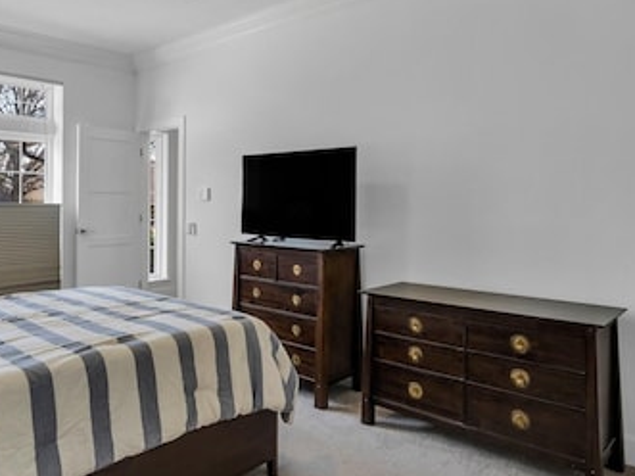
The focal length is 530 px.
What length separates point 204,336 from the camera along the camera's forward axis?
2.18 metres

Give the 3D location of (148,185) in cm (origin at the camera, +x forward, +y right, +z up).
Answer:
(519, -172, 54)

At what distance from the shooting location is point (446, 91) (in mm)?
3263

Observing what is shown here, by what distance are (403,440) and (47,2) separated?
3801mm

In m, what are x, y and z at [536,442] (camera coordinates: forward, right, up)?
(2.56, 0.96, -0.91)

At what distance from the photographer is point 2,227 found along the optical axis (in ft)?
13.9

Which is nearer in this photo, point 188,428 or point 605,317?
point 188,428

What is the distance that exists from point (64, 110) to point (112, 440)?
12.5 ft

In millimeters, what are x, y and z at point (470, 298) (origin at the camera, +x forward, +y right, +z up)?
(2959, 793, -313)

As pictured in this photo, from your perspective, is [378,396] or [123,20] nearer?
[378,396]

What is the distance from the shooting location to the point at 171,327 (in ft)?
7.13

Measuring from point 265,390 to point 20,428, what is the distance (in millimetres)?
1059

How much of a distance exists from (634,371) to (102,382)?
8.01 ft

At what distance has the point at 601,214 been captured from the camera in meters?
2.81

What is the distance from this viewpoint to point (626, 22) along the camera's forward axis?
2704 millimetres

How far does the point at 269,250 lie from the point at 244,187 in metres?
0.60

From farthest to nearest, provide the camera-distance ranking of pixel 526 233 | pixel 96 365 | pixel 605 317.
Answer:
pixel 526 233, pixel 605 317, pixel 96 365

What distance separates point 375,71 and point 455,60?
555 millimetres

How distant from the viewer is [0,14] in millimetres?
3849

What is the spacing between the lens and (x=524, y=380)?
2.59 meters

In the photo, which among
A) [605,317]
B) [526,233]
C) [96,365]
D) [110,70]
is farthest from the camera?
[110,70]

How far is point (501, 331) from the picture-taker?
264 centimetres
